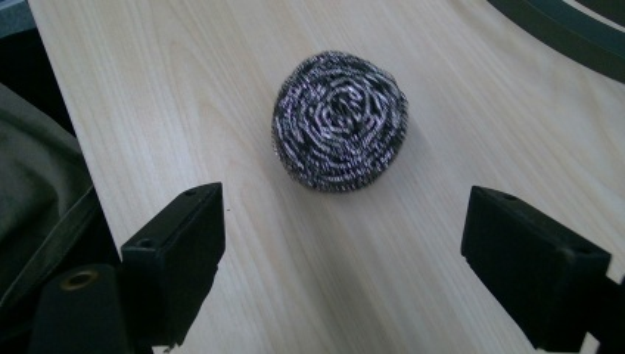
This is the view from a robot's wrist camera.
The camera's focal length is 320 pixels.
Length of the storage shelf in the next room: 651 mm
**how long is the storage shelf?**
651 mm

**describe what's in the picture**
A round metal scourer sits on a light wood-grain table in front of two open black gripper jaws, with dark fabric at the left edge and a dark curved object at the top right.

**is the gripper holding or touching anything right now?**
No, the jaws are open and not holding anything.

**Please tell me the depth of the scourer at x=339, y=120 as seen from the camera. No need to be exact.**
0.13 m

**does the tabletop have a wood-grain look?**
Yes, light wood grain.

